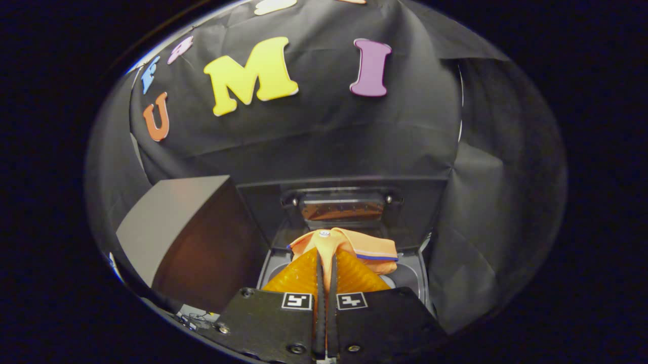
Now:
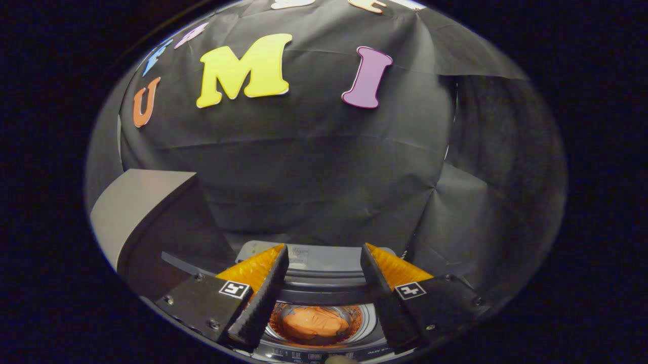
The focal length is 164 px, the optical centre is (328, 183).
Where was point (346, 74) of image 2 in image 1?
[349, 67]
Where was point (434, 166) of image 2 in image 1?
[450, 146]
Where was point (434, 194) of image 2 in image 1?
[453, 174]
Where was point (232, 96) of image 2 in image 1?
[246, 101]
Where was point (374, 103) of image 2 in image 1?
[383, 91]
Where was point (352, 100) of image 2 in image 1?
[360, 90]
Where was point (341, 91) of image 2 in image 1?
[348, 84]
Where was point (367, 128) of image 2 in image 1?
[379, 115]
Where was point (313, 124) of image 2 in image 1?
[328, 118]
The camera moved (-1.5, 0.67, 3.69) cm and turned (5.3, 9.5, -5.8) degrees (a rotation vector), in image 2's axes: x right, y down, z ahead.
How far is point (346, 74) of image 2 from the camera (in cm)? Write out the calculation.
Same point in image 1: (349, 67)
Lens distortion: too large to triangulate
Estimated depth ≈ 38.7 cm
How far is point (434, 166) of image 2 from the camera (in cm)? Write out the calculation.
Same point in image 1: (450, 146)
Lens distortion: too large to triangulate
Estimated depth ≈ 52.5 cm
